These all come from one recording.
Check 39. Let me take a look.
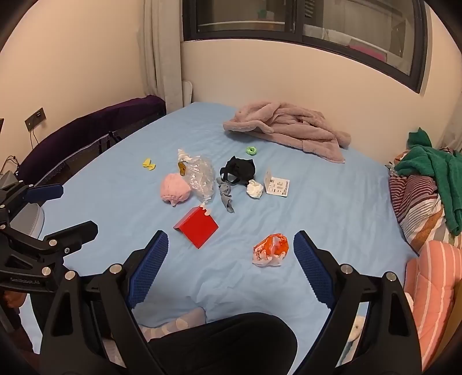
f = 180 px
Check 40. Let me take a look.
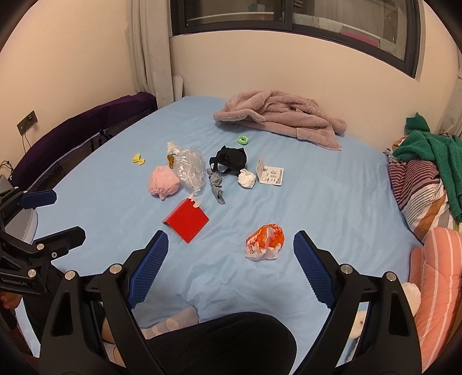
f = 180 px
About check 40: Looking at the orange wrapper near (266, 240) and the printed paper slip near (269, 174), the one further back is the printed paper slip.
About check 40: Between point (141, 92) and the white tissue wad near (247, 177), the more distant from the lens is point (141, 92).
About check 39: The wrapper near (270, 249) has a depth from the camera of 39.9 cm.
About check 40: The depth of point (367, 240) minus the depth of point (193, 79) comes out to -71.2 cm.
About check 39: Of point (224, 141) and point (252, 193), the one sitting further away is point (224, 141).
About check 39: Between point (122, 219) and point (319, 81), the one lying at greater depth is point (319, 81).
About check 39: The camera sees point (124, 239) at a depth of 44.9 cm.
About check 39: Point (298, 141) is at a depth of 75.6 cm.
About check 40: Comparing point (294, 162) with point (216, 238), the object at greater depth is point (294, 162).
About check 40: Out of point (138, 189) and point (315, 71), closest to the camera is point (138, 189).
